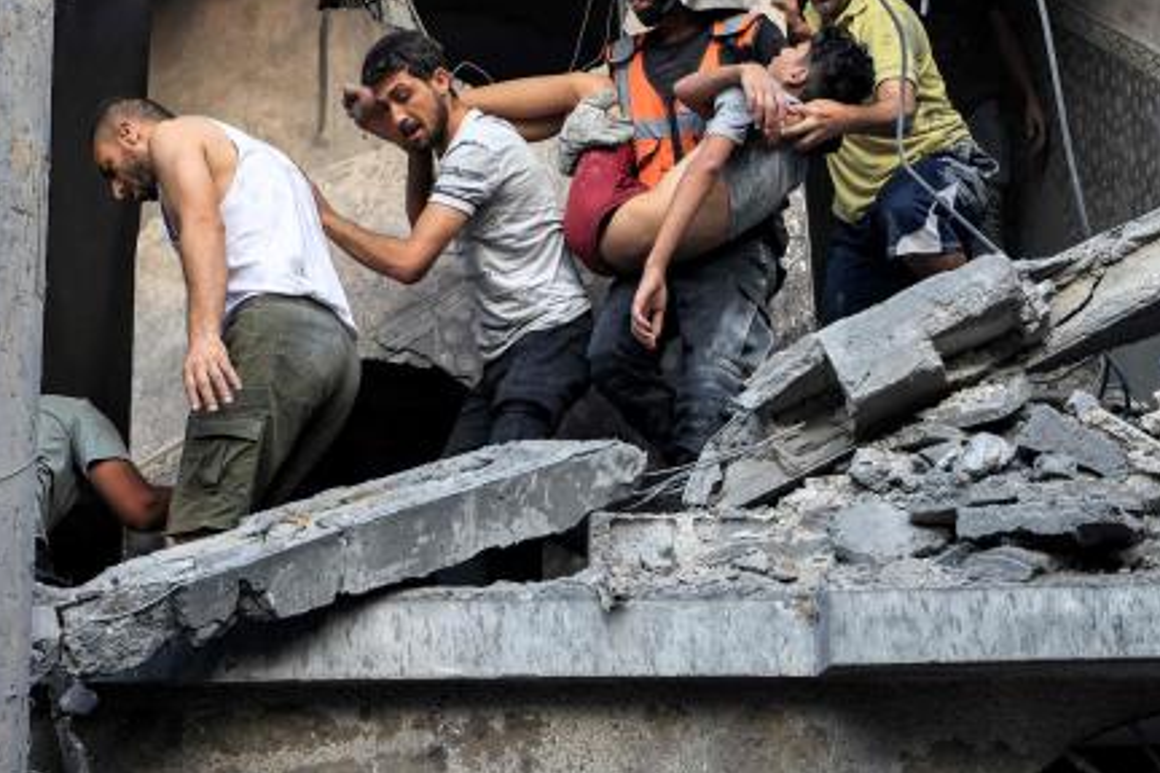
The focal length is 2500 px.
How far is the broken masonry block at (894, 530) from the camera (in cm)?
608.6
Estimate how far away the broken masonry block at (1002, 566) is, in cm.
588.7
